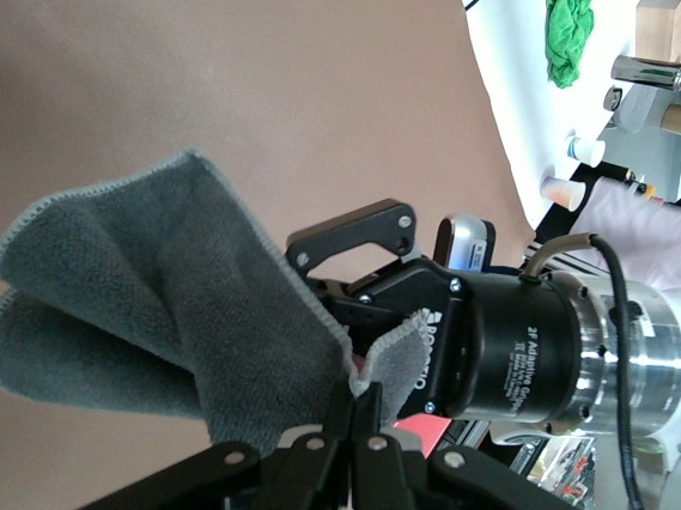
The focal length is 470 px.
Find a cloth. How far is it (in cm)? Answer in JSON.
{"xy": [152, 299], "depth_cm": 17.3}
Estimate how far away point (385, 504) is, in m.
0.090
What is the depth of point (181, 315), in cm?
16.9
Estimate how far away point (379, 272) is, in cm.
20.7
